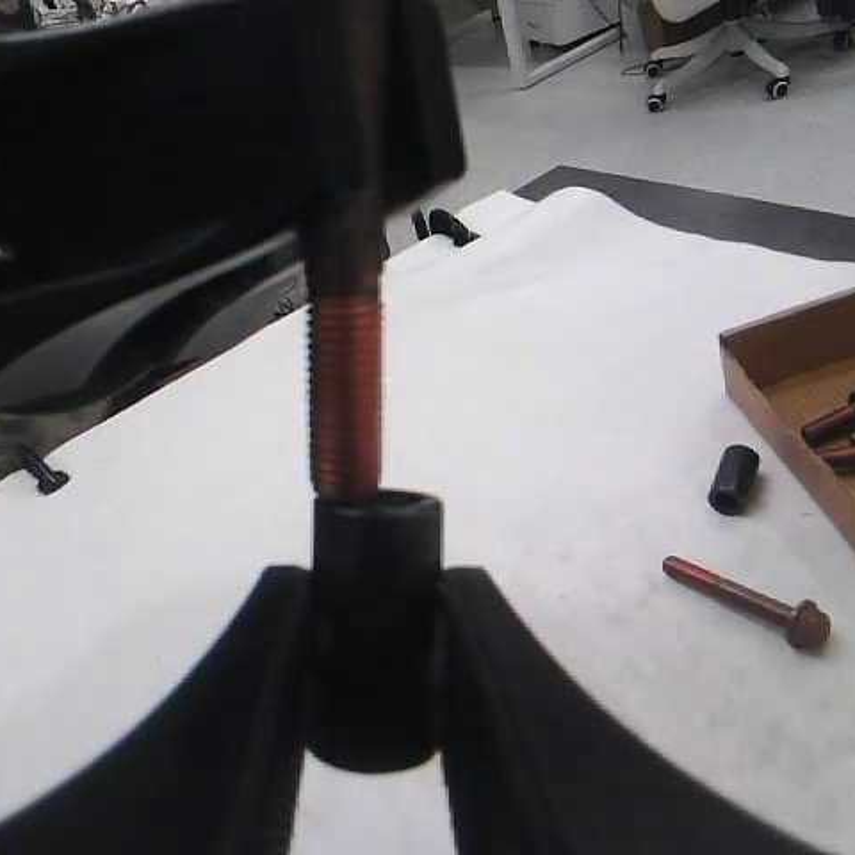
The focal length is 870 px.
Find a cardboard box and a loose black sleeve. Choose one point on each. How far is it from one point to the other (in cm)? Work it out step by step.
Cardboard box: pixel (807, 471), depth ~ 41.3 cm
Loose black sleeve: pixel (732, 478), depth ~ 42.7 cm
Gap across the image ~ 3.0 cm
Depth gap = 42.7 - 41.3 = 1.4 cm
Straight-line distance = sqrt(gap across the image**2 + depth gap**2) = sqrt(3.0**2 + 1.4**2) = 3.3 cm
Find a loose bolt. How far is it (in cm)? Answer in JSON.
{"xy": [747, 601], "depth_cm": 37.7}
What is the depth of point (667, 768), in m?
0.073
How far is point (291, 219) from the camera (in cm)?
10.0
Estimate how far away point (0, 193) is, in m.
0.122
